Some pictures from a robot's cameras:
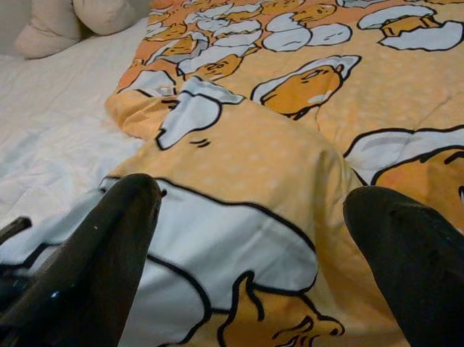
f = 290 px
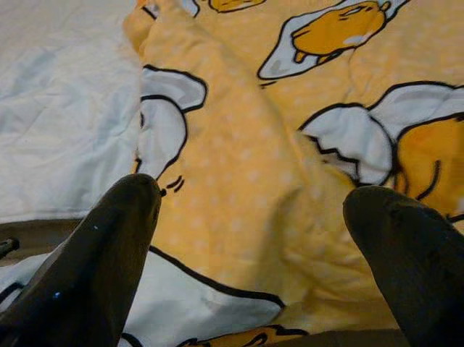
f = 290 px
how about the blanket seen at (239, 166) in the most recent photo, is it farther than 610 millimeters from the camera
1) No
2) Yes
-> 1
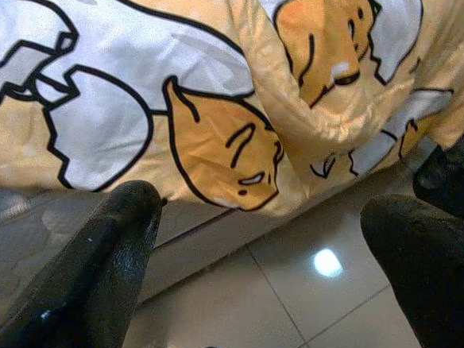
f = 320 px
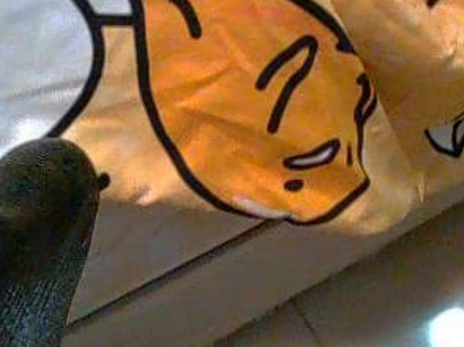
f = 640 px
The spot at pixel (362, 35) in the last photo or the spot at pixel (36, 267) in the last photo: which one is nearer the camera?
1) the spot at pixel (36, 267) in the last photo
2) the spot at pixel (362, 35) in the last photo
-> 1
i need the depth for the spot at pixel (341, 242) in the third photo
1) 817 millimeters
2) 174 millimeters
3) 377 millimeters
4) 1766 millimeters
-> 1
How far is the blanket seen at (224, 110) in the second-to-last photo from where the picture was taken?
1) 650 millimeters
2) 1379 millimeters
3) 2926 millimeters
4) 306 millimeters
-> 4
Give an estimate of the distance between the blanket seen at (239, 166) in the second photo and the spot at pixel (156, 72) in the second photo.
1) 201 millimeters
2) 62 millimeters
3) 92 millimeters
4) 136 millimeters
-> 1
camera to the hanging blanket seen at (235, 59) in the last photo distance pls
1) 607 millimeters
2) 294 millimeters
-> 2
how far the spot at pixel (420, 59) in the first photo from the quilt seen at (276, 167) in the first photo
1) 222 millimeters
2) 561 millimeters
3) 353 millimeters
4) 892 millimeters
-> 3
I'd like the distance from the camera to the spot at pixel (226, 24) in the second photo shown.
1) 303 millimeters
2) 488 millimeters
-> 2
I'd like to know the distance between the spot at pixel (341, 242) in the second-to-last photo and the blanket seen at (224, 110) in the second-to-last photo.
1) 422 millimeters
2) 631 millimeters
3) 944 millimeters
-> 2
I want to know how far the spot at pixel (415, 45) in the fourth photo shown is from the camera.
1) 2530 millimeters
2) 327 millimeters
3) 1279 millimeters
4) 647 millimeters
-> 2
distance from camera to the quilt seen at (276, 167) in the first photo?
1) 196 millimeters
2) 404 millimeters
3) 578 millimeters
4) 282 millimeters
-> 4
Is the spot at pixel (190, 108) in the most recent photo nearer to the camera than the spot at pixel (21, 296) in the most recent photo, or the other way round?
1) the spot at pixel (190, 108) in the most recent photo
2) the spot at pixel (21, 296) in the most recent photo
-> 2
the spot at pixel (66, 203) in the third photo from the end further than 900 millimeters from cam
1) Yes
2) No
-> 2
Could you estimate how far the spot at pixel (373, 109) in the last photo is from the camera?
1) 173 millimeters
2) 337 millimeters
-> 2
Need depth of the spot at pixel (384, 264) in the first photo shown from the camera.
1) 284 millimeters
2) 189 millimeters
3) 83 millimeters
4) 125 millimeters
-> 3
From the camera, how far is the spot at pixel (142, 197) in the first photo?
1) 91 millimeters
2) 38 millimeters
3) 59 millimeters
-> 1
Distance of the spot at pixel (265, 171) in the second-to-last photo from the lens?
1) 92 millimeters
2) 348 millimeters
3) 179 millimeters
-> 2
